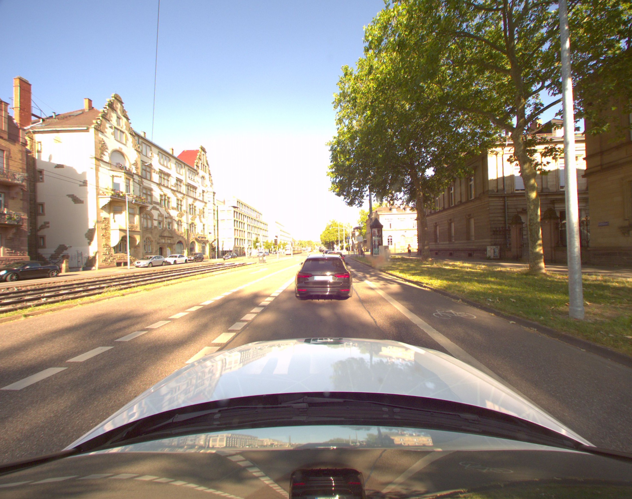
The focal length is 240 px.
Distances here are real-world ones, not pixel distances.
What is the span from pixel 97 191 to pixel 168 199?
42.6 ft

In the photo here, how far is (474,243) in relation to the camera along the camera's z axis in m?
22.1

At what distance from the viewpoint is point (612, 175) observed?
11366 millimetres

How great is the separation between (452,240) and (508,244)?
22.6 ft

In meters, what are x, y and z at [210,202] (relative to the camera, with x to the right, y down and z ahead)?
(-24.77, -10.16, 53.38)

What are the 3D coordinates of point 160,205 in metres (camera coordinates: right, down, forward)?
(-26.04, -6.77, 38.38)

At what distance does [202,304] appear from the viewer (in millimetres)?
6836

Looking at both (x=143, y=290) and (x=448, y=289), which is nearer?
(x=448, y=289)

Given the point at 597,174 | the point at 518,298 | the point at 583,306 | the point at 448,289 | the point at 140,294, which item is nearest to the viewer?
the point at 583,306

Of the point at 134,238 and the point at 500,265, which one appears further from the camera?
the point at 134,238

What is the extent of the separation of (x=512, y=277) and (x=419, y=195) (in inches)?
474

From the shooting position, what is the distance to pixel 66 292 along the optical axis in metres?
11.0

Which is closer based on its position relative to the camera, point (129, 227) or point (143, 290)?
point (143, 290)

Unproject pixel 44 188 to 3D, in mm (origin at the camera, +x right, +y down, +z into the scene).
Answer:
(-31645, -6763, 27082)

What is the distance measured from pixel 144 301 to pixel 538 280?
42.6 ft

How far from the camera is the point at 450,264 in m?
15.9

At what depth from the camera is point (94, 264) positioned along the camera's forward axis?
26.9 metres

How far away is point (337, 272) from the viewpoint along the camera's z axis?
22.7 ft

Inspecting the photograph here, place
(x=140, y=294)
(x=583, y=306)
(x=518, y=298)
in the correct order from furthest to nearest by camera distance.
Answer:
(x=140, y=294) → (x=518, y=298) → (x=583, y=306)

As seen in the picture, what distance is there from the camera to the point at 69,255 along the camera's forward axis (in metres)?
27.0

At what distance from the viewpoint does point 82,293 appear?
10448mm

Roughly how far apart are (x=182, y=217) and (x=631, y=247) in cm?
5201

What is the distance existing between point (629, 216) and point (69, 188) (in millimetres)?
46161
